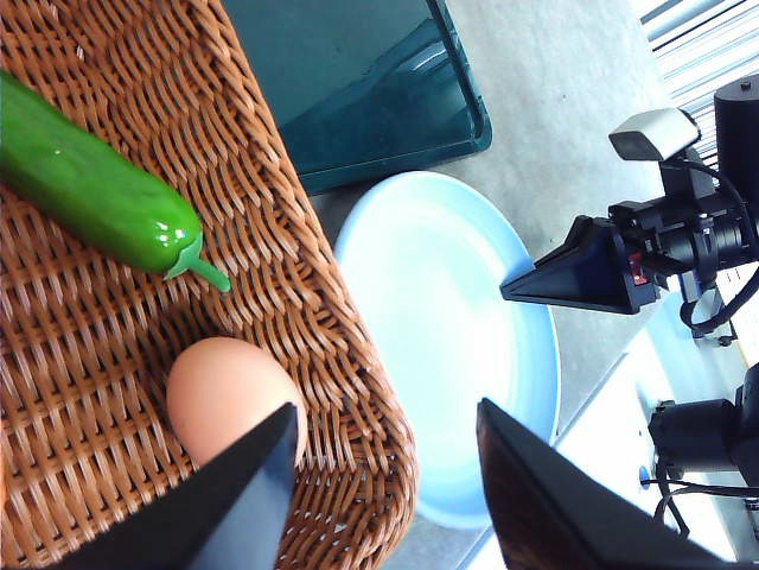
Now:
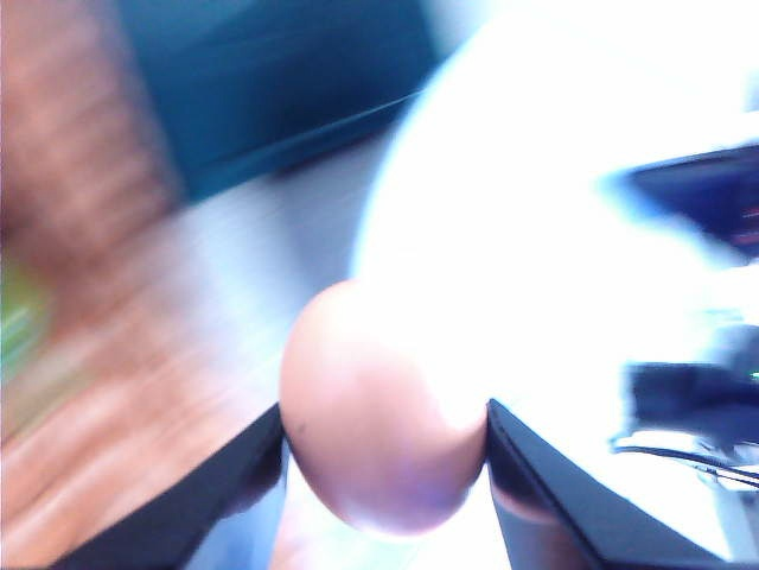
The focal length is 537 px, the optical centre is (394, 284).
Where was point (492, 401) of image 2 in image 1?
on the gripper
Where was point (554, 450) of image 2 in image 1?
on the gripper
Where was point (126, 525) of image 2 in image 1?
on the gripper
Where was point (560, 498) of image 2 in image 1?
on the gripper
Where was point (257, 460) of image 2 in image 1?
on the gripper
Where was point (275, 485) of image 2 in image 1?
on the gripper
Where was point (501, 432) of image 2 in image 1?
on the gripper
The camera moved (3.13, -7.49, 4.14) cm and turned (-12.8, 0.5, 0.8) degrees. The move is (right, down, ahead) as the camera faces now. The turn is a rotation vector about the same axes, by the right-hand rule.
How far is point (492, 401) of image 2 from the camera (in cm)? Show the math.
In image 1: it moves with the camera, so can't triangulate
Estimated depth ≈ 12.5 cm
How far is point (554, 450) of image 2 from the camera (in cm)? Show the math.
In image 1: it moves with the camera, so can't triangulate
Estimated depth ≈ 9.8 cm
